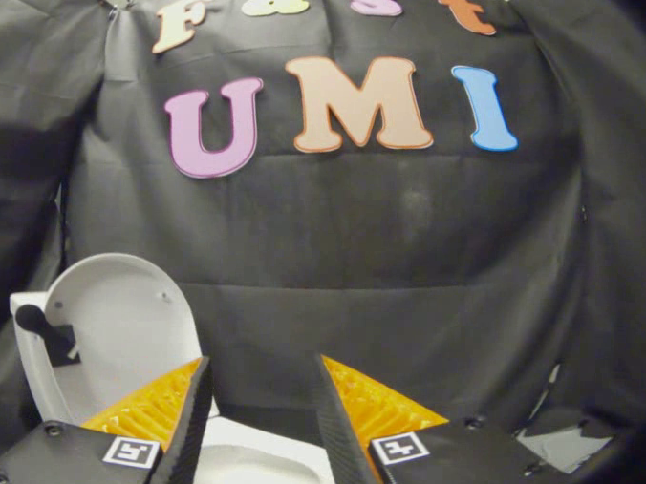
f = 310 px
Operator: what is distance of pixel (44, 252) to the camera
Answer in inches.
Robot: 25.0 inches
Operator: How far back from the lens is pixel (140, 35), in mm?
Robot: 714 millimeters
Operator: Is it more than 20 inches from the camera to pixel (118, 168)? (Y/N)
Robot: Y
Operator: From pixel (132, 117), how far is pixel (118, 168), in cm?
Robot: 18.8 centimeters
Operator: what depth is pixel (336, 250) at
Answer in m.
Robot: 0.720 meters
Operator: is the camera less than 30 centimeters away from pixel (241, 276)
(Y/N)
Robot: N
